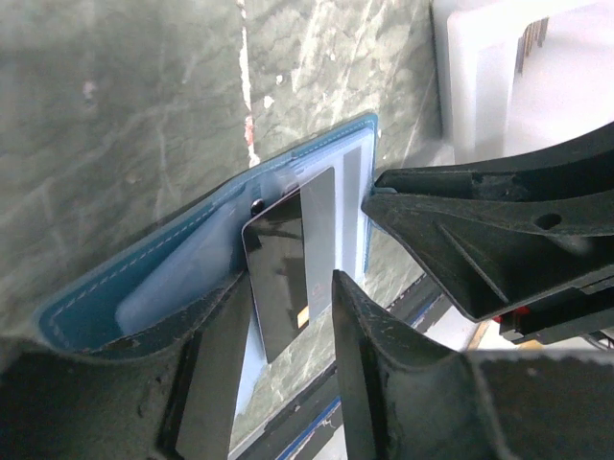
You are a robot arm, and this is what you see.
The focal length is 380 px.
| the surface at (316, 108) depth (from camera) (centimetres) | 15 |
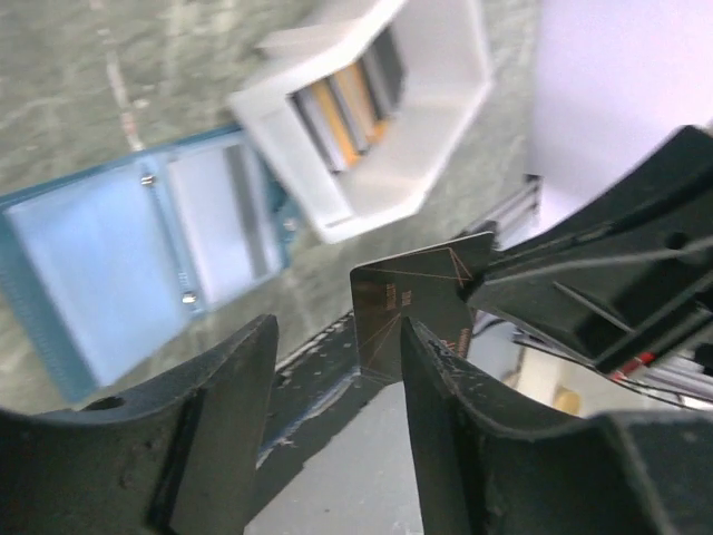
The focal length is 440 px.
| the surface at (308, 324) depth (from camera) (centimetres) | 36 |
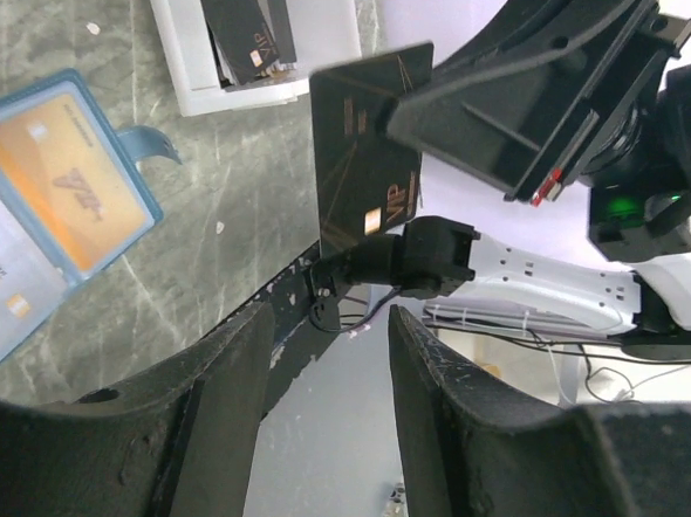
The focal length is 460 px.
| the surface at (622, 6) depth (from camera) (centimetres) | 18 |
